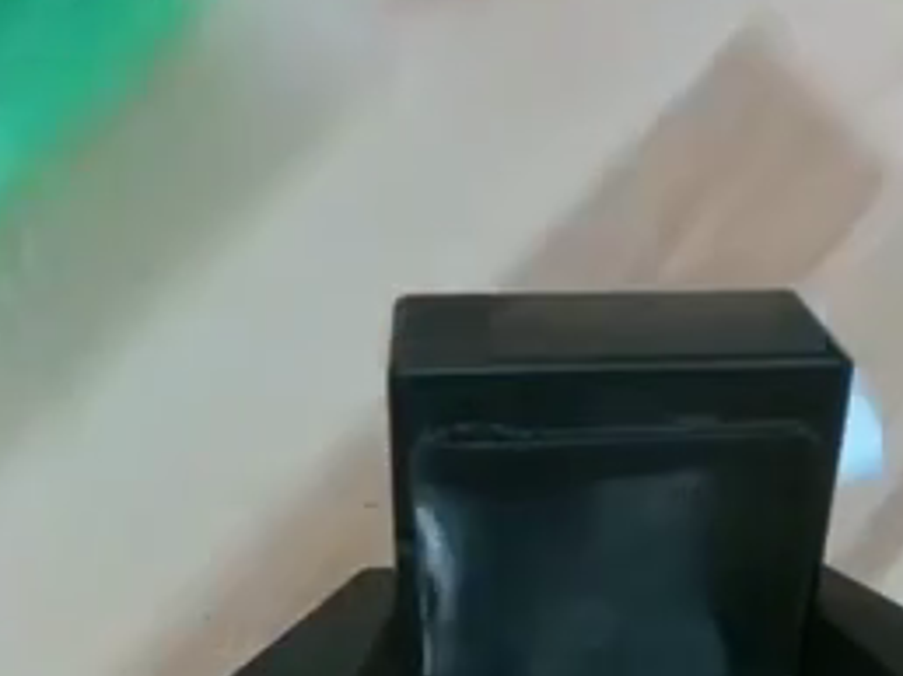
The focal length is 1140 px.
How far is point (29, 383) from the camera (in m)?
0.212
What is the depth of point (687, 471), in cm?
8.4
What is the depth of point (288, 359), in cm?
22.4
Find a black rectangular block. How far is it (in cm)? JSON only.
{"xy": [603, 604], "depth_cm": 8.8}
